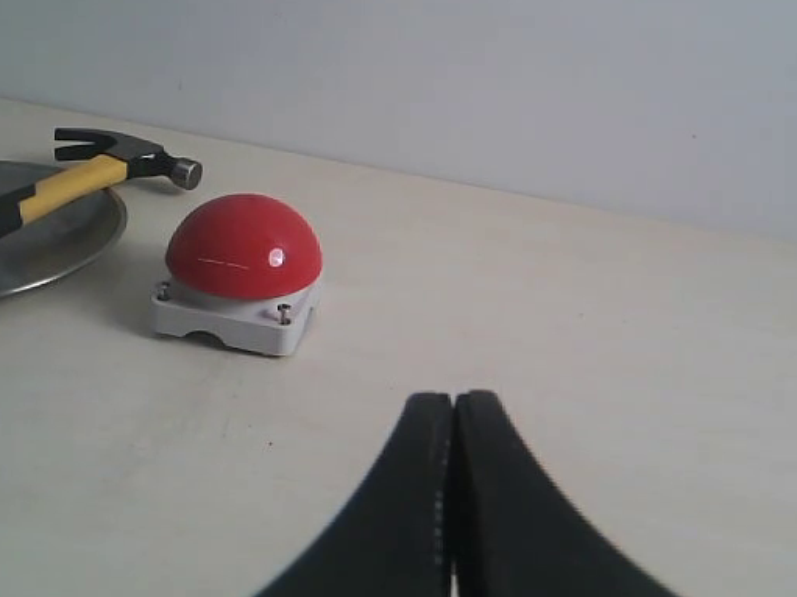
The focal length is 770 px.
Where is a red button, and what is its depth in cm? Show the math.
Location: (240, 245)
Endpoints: (171, 240), (321, 252)
Span in the image = √((321 - 171)² + (252 - 240)²) = 150 px
Actual span ≈ 8.5 cm
Distance from the camera = focal length × actual span / span in the image = 770 × 8.5 / 150 = 43.6 cm
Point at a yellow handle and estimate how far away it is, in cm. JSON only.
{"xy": [102, 172], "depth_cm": 53.4}
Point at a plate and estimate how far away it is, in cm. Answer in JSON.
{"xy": [75, 234], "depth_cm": 51.0}
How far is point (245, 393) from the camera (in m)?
0.416
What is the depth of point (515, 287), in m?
0.557
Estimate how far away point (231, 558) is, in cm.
32.5
